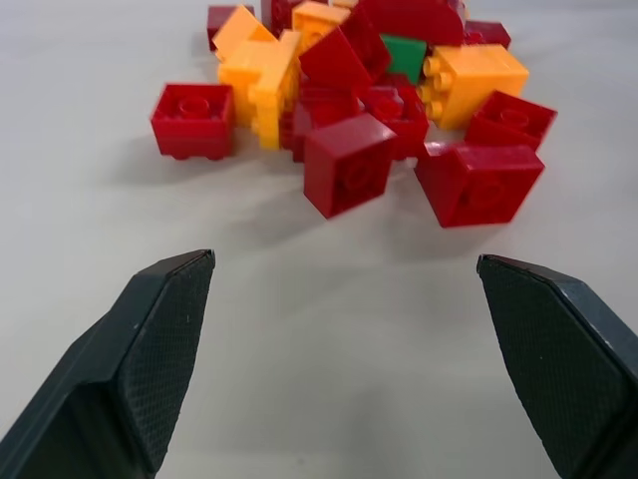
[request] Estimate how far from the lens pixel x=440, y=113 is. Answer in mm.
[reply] 195 mm
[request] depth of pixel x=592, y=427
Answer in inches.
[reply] 2.4 in
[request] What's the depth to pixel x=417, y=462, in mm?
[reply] 104 mm
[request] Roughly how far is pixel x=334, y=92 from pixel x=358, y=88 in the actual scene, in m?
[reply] 0.011 m
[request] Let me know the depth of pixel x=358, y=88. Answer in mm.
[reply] 182 mm
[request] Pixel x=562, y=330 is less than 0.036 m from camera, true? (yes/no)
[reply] no
